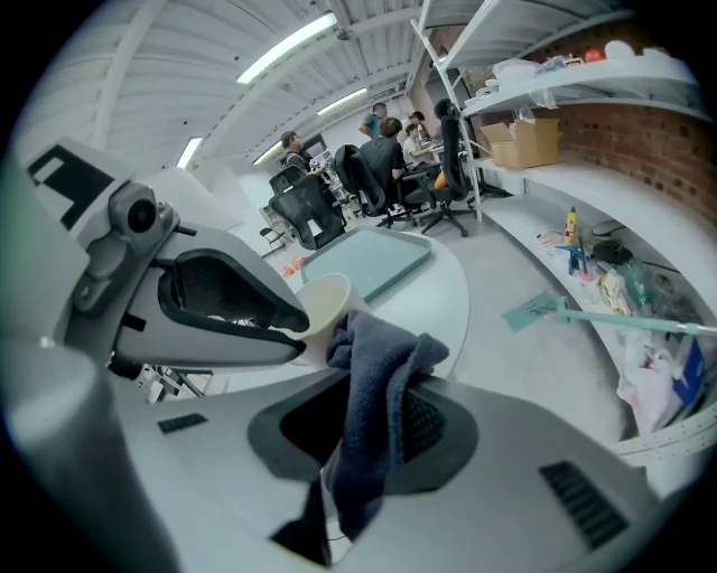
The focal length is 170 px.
depth from camera for the dark blue cloth @ [376, 381]
Options: 8.0 cm | 4.6 cm
8.0 cm
Judging from the image, how far is the spot at [427, 246] from the dark blue cloth @ [376, 381]?
Options: 26.1 cm | 88.4 cm | 162.7 cm | 48.0 cm
26.1 cm
depth from camera for the spot at [219, 300]
Options: 21.7 cm | 4.5 cm | 9.9 cm
9.9 cm
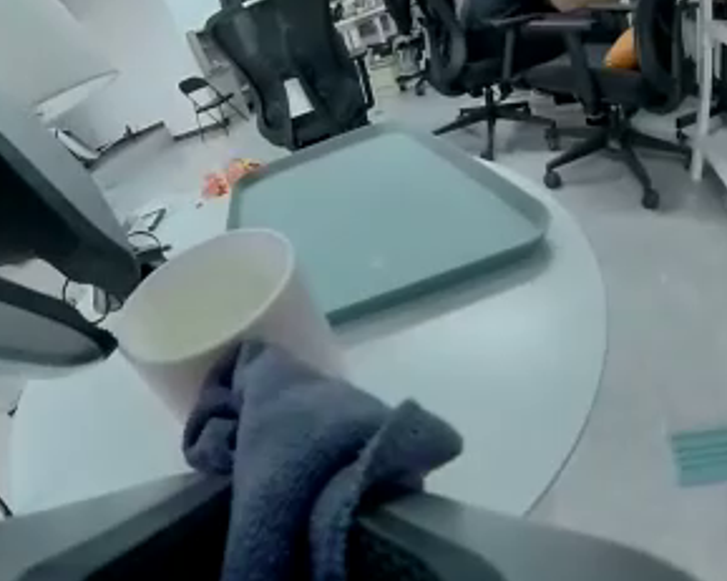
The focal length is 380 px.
depth from camera for the spot at [542, 290]
Options: 22.1 cm | 41.5 cm
22.1 cm
Judging from the image, how far is the blue cloth @ [313, 451] from the spot at [443, 305]?
Options: 8.4 cm | 16.0 cm | 57.3 cm | 30.3 cm
16.0 cm
depth from camera for the cream mug @ [212, 313]
Options: 16.9 cm | 11.4 cm | 7.7 cm
16.9 cm
